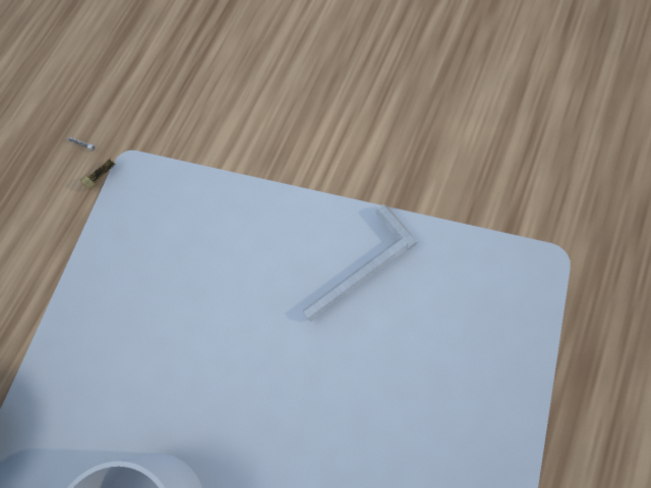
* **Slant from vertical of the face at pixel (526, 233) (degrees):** 88°
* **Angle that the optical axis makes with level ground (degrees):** 71°
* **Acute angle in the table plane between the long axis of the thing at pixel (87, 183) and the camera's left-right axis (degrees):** 44°
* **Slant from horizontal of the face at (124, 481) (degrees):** 1°
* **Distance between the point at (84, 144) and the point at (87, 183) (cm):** 3.4 cm
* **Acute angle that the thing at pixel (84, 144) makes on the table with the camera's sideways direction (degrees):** 24°
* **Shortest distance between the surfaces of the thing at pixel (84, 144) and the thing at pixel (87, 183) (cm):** 1.7 cm
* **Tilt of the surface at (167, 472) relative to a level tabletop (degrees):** 87°
